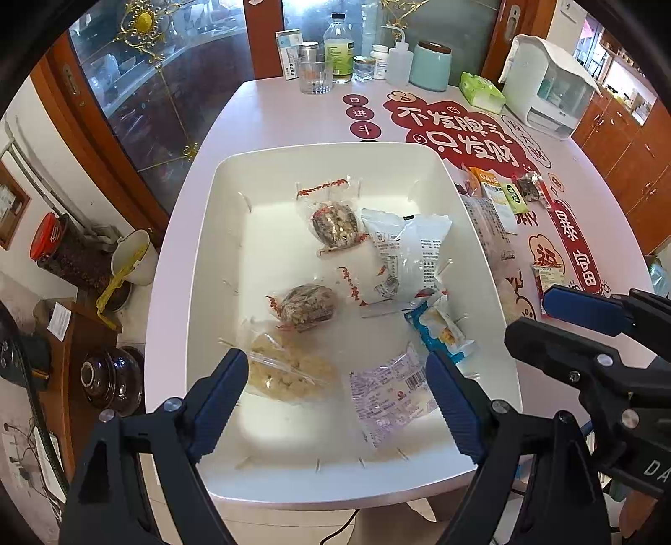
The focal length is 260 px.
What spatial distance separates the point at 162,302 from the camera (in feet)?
0.874

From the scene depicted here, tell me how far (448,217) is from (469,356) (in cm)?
14.1

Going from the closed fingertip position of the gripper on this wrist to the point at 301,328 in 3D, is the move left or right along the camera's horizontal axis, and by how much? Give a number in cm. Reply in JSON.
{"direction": "left", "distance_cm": 3.0}

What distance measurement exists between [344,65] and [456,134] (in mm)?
317

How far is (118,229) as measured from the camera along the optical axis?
95.3 cm

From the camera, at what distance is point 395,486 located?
132 mm

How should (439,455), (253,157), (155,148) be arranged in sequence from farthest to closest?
1. (155,148)
2. (253,157)
3. (439,455)

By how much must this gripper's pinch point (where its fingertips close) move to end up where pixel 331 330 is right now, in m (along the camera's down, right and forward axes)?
(0.011, -0.002, 0.124)

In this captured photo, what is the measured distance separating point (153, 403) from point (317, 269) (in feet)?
0.815

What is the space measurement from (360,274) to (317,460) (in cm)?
19.5

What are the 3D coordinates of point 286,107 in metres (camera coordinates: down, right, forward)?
(-0.370, -0.099, 0.442)

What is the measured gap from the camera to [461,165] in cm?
36.7

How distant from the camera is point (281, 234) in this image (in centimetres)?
30.1

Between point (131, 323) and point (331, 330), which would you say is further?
point (131, 323)

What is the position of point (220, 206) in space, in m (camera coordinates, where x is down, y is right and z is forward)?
(-0.082, -0.118, 0.241)

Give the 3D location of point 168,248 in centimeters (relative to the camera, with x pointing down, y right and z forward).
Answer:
(-4.9, -22.6, 29.8)

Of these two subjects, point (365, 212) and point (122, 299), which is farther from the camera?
point (122, 299)

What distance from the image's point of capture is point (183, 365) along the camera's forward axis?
238 millimetres

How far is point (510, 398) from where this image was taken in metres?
0.154

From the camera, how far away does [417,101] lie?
468mm

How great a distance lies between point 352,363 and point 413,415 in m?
0.077

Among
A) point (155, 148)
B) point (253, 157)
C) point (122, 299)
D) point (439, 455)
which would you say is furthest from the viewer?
point (122, 299)

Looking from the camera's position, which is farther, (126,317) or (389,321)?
(126,317)

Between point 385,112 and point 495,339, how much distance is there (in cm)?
47.0

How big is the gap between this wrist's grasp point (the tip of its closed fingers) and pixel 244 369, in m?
0.046

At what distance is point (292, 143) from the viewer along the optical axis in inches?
15.04

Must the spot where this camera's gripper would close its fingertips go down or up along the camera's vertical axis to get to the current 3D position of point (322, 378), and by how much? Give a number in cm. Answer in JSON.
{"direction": "down", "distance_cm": 4.7}
